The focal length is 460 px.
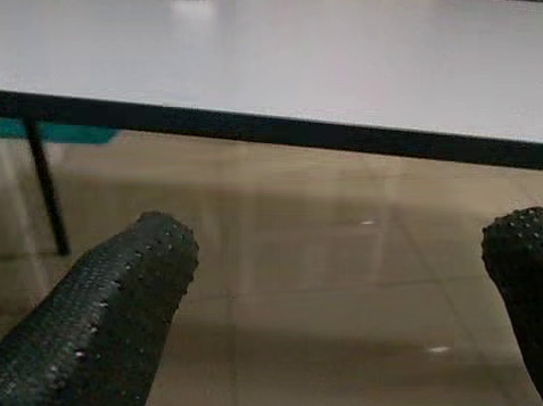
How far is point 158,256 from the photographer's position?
0.086 m

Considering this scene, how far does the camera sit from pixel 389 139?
0.293 m

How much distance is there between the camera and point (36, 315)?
67 mm

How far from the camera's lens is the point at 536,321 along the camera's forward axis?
3.16 inches

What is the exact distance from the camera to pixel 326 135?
301 millimetres

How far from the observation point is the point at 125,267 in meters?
0.075

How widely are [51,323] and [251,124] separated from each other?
24.9 cm

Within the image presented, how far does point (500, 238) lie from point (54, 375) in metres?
0.083

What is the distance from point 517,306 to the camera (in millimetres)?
87

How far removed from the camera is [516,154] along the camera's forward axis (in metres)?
0.288

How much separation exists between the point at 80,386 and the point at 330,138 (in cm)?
25.7

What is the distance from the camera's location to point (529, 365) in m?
0.081

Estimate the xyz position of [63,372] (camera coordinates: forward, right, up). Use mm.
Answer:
(59, -25, -21)

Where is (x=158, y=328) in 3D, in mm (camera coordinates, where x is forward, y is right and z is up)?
(85, -20, -22)

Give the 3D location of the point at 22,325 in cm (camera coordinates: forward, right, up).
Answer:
(6.6, -3.4, -1.7)
